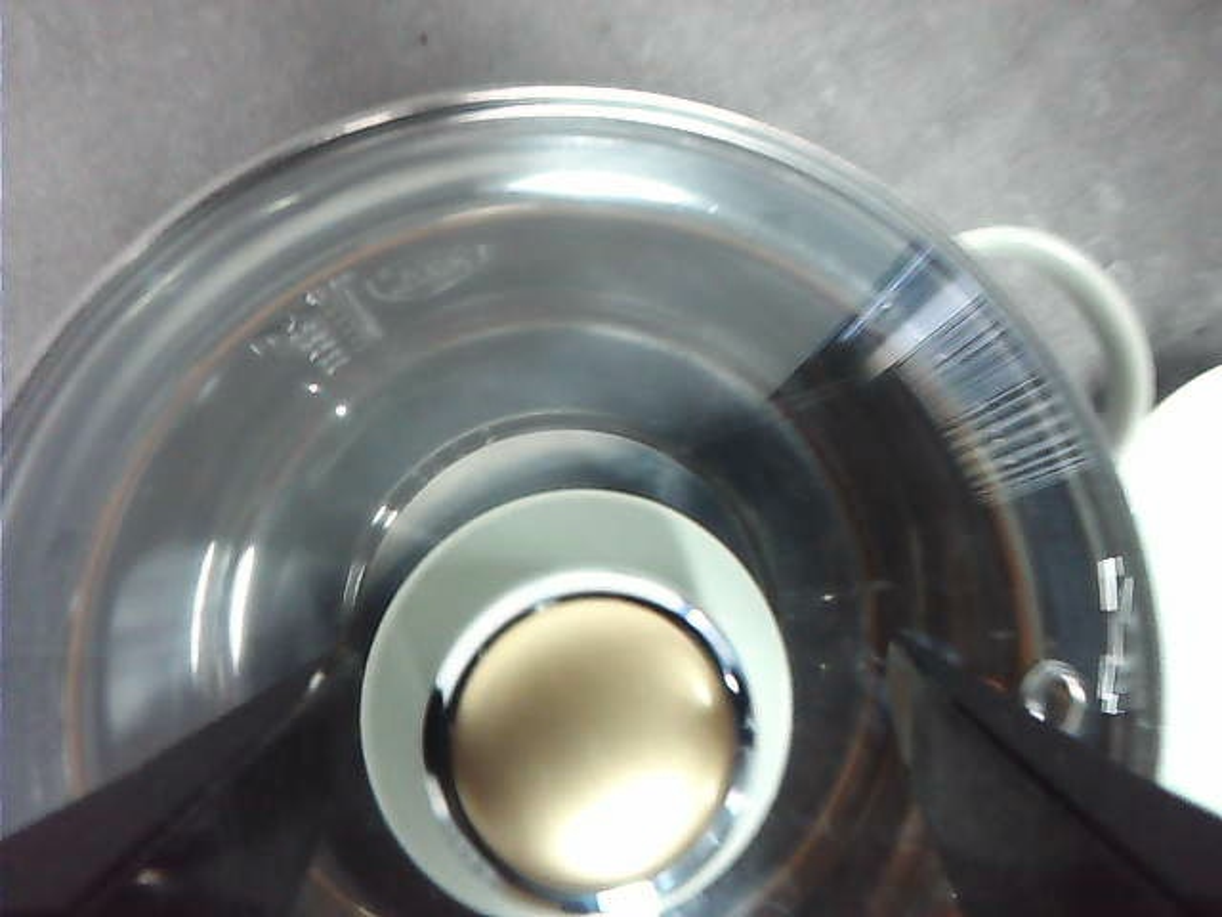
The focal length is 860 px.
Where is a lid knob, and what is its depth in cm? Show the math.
Location: (583, 734)
Edge pixels: (486, 848), (695, 639)
Apparent size = sqrt((695 - 486)^2 + (848 - 639)^2) = 296 px
True size: about 3.9 cm
Distance from the camera = focal length * true size / apparent size = 860 * 3.9 / 296 = 11.3 cm
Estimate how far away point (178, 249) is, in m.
0.17
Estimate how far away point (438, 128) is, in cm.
17.4
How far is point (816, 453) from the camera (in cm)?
25.8
